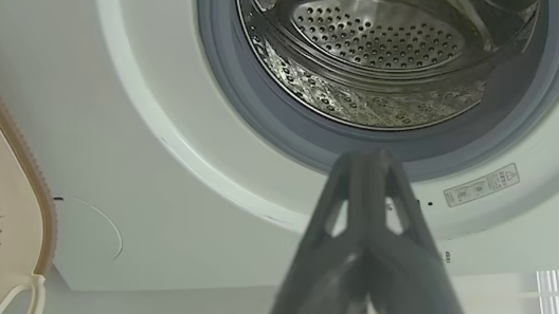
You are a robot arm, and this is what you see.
From where this photo was taken, how far away is pixel (545, 172)? I need it in centimetres. Format: JSON
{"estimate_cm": 50}
what is distance of pixel (0, 166) to the camera
I need it in centimetres. Format: JSON
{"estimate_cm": 53}
Is pixel (121, 8) nearer to the camera than pixel (287, 237), or the other way round? Format: JSON
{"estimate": "pixel (121, 8)"}
Work out how far pixel (218, 231) is from the camera's viewpoint. I need it in centimetres. Format: JSON
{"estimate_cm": 62}
What distance separates pixel (70, 35) from the camera? I need it in centimetres. Format: JSON
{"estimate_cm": 51}
Give the 3D distance separating pixel (0, 166) and pixel (545, 172). I need it in centimetres. Format: JSON
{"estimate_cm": 52}
Camera-to-pixel (76, 34) range? I need it in centimetres. Format: JSON
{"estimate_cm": 51}
how far apart pixel (76, 34) and pixel (287, 237)
I need it in centimetres. Format: JSON
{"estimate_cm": 29}
